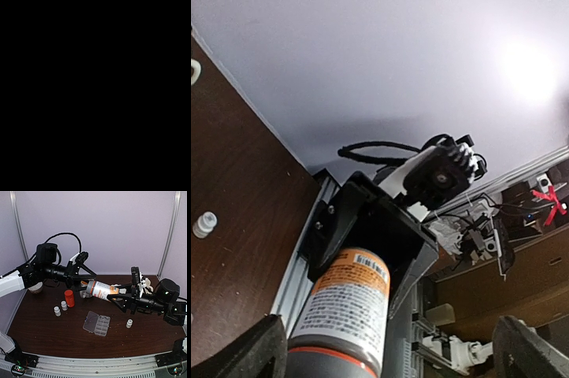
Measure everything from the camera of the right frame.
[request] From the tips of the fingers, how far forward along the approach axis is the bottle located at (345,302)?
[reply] 0.031 meters
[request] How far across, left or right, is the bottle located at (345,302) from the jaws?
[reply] 0.023 meters to the left
